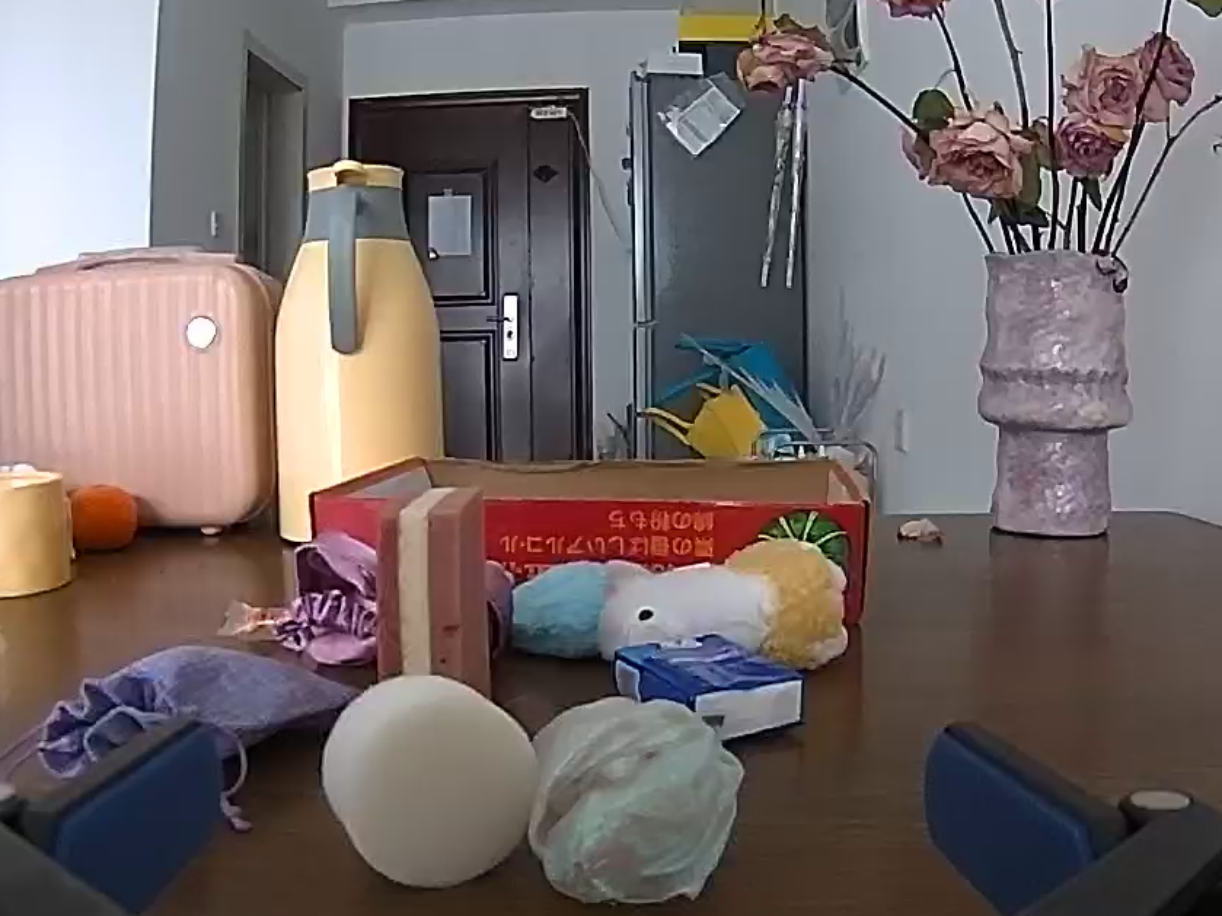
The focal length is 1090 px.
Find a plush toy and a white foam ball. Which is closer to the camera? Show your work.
Plush toy: at (772, 596), depth ~ 49.4 cm
White foam ball: at (424, 768), depth ~ 29.1 cm
Depths: 29.1 < 49.4
Closer to the camera: white foam ball
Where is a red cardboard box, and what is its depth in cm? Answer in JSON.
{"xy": [545, 511], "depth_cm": 60.8}
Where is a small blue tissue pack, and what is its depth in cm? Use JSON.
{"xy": [731, 688], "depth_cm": 41.2}
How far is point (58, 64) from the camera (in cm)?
287.5
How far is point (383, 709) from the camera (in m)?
0.298
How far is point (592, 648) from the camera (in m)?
0.530
